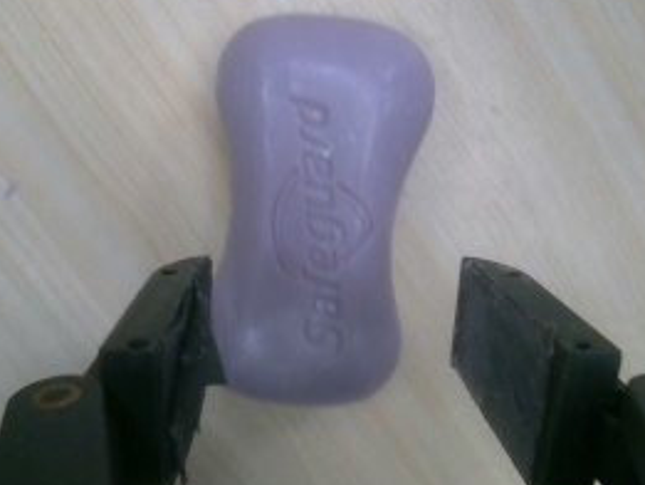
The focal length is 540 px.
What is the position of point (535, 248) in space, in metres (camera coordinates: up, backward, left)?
(-0.002, -0.168, -0.064)

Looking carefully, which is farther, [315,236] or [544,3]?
[544,3]

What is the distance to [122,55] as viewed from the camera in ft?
0.473

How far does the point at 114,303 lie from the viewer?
0.153 m

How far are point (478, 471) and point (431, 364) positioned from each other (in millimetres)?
41

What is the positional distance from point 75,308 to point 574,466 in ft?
0.436

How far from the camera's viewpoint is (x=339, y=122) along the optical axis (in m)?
0.122

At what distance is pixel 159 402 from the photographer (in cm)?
6.6

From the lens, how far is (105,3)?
0.142 m

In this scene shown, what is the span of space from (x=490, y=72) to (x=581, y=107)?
30mm

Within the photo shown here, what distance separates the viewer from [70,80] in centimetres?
14.3

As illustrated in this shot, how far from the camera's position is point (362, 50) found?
12.4cm

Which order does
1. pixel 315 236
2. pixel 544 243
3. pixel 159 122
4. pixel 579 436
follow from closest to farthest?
1. pixel 579 436
2. pixel 315 236
3. pixel 159 122
4. pixel 544 243

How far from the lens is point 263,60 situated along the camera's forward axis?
0.121 metres

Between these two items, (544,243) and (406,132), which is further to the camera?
(544,243)

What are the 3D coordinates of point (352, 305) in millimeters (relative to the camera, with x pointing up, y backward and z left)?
(-15, -127, -7)

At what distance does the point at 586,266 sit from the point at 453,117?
0.207 ft

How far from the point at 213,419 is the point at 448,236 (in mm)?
91

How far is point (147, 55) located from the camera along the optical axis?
0.145 metres

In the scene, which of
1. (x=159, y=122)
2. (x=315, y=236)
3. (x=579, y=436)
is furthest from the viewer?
(x=159, y=122)

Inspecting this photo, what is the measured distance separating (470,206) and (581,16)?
0.202 ft

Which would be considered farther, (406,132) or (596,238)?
(596,238)

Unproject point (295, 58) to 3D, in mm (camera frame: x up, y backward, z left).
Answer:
(41, -121, 6)
